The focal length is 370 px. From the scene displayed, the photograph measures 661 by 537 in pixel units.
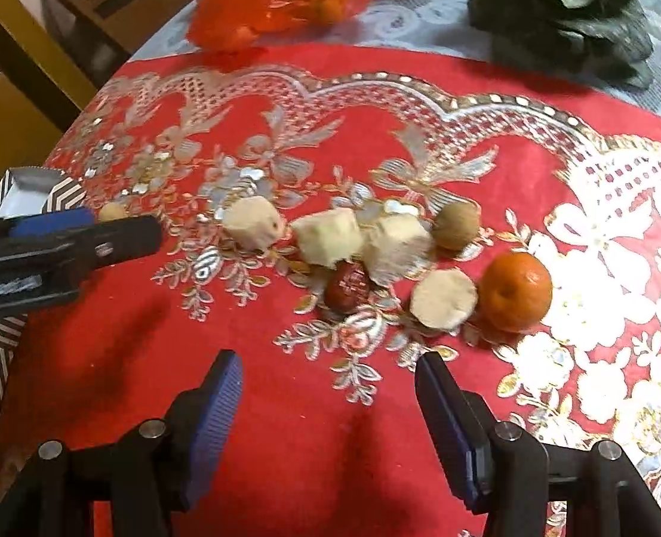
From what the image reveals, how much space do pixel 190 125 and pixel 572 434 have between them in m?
0.354

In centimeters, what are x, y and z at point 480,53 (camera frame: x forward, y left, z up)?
(24.2, -12.2, 17.4)

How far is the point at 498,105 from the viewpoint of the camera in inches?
8.42

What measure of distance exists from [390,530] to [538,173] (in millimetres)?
206

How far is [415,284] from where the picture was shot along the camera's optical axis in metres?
0.167

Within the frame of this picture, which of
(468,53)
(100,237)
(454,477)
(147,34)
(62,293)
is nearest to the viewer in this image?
(454,477)

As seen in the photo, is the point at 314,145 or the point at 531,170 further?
the point at 314,145

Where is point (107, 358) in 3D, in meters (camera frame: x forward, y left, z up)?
(0.215, 0.154, -0.063)

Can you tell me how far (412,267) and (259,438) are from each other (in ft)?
0.388

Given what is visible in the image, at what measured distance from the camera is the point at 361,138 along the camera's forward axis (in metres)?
0.230

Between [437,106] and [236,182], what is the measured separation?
5.89 inches

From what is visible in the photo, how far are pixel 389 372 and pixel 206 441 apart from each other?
0.107 metres

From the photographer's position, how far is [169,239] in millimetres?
241

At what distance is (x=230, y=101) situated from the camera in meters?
0.289

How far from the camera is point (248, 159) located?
0.251 metres

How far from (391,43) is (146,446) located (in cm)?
33.4

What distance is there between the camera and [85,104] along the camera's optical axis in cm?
72.8

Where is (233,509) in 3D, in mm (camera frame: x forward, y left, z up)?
(156, 50, -126)

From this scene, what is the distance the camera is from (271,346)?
0.618 ft

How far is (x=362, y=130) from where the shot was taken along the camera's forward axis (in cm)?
23.3

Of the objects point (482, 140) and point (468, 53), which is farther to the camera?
point (468, 53)

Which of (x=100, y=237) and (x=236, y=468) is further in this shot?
(x=236, y=468)

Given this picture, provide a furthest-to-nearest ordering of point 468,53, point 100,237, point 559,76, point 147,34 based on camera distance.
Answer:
point 147,34 → point 468,53 → point 559,76 → point 100,237
